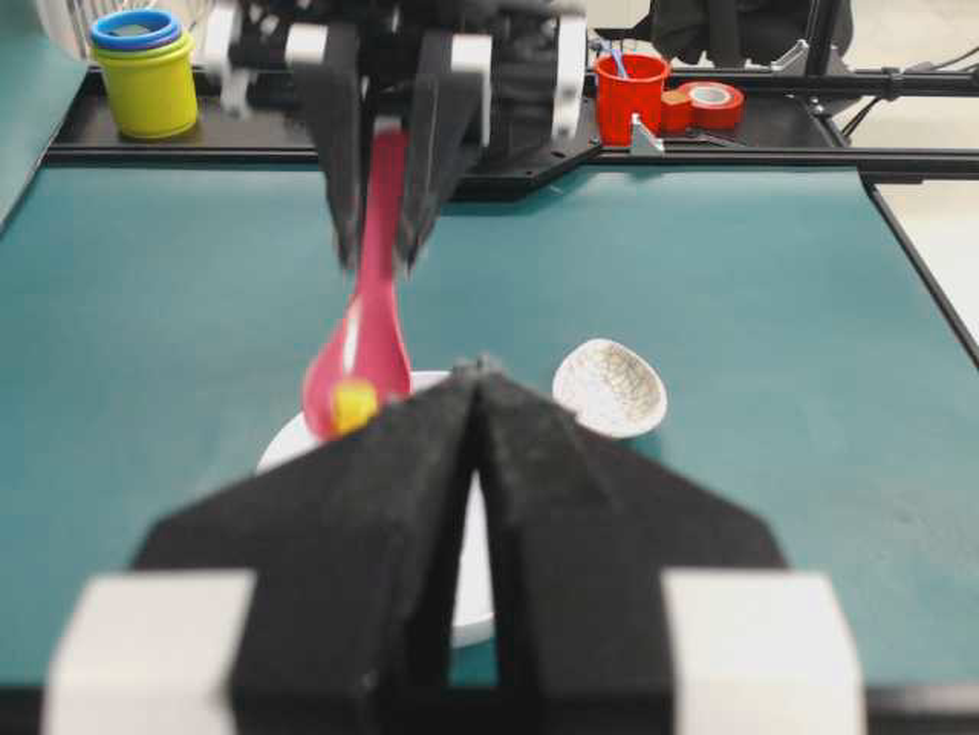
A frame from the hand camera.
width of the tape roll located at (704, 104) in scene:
4.7 cm
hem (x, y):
not visible
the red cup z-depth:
79.1 cm
